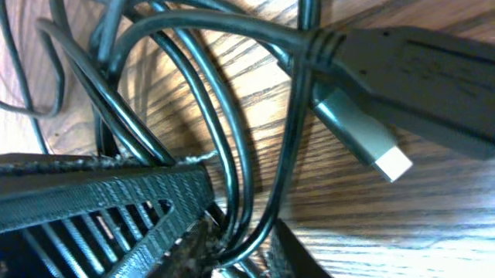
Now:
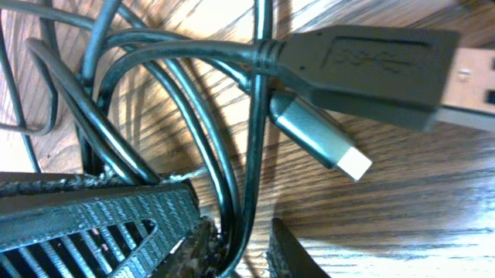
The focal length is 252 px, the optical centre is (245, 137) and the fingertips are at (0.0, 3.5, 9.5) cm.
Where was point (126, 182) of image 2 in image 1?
[142, 163]
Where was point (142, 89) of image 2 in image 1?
[153, 58]
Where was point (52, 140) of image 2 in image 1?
[59, 118]
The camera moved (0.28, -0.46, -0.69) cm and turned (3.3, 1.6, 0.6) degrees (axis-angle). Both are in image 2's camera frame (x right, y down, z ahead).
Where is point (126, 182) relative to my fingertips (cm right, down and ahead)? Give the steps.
Same point in image 1: (142, 163)
Lens distortion: small
Corrected for the turn = (142, 163) rotated by (-3.3, -1.6, -0.6) degrees = (133, 179)
Shift in x = 133 - 126 = 7 px, too small to triangulate
Depth by eye: about 8.6 cm
Right of the camera = (x - centre x) * depth / focal length = (126 - 245) * 8.6 / 252 = -4.1 cm
Down from the camera = (y - centre y) * depth / focal length = (182 - 137) * 8.6 / 252 = 1.5 cm
Offset = (right, down, depth) - fingertips = (-4.1, 1.5, 8.6) - (0.0, 3.5, 9.5) = (-4.1, -2.0, -0.9) cm
Between the fingers? no
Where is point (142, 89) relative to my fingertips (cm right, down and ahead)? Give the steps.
Same point in image 1: (153, 58)
Lens distortion: small, but the parallax is too slight for a reliable depth
Depth by eye: about 11.3 cm
Right of the camera = (x - centre x) * depth / focal length = (142 - 245) * 11.3 / 252 = -4.6 cm
Down from the camera = (y - centre y) * depth / focal length = (89 - 137) * 11.3 / 252 = -2.2 cm
Offset = (right, down, depth) - fingertips = (-4.6, -2.2, 11.3) - (0.0, 3.5, 9.5) = (-4.6, -5.7, 1.8) cm
Between the fingers? no
